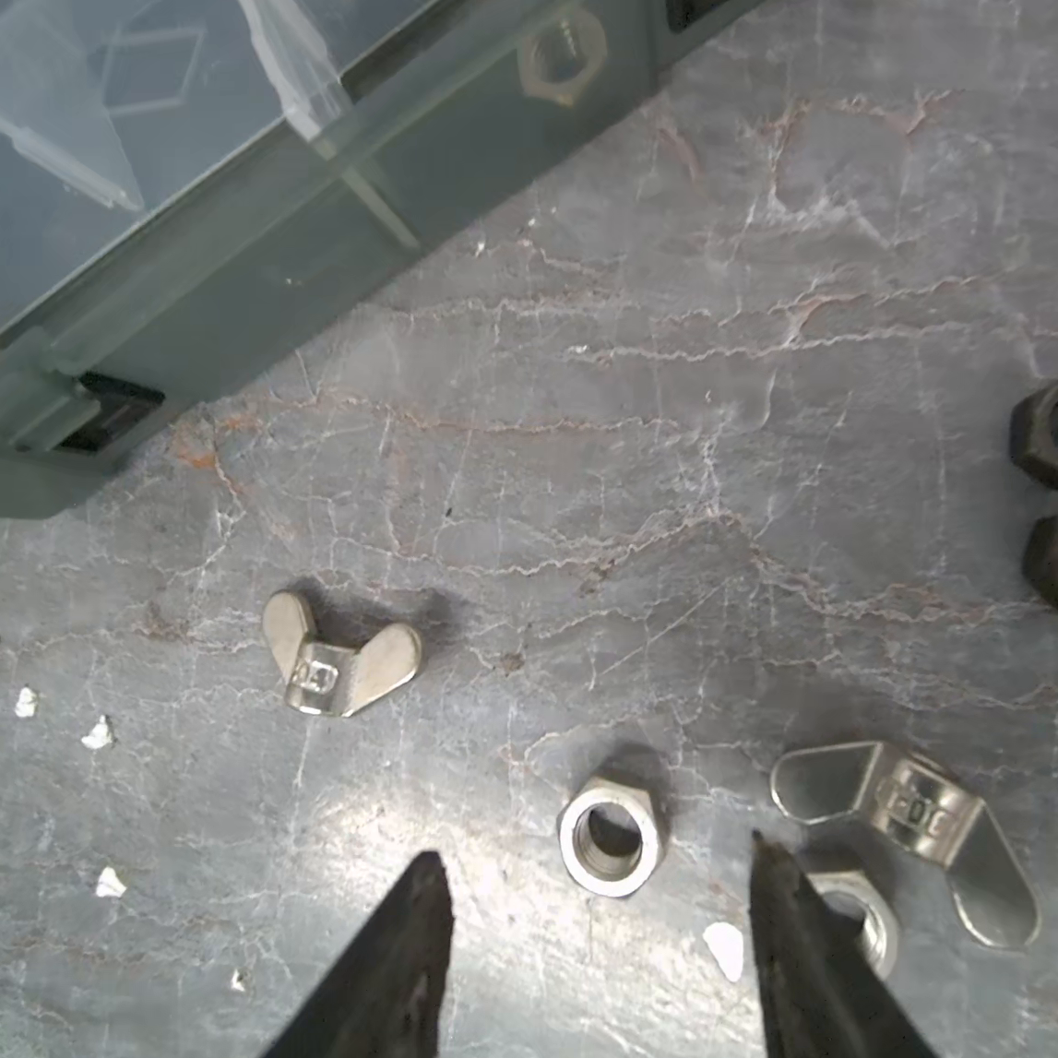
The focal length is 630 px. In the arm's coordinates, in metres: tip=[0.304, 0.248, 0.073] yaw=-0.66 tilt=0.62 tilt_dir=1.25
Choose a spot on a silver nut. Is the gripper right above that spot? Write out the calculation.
Silver nut: pixel (614, 833)
Where the gripper would land: (642, 790)
Offset right in the picture ~ -0.009 m
Offset up in the picture ~ -0.013 m
Picture right, in the arm's axes = (cos(yaw), sin(yaw)) = (cos(-0.66), sin(-0.66)) = (0.790, -0.613)
Picture up, in the arm's axes = (-sin(yaw), cos(yaw)) = (0.613, 0.790)
Move = offset right * picture right + offset up * picture up = -0.009 * (0.790, -0.613) + (-0.013) * (0.613, 0.790) = (-0.015, -0.005) m
Target = tip + move = (0.304, 0.248) + (-0.015, -0.005) = (0.289, 0.243) m
Length of the move = sqrt((-0.015)**2 + (-0.005)**2) = 0.016 m
Lined up (within 0.02 m)? 0.016 < 0.02, so yes
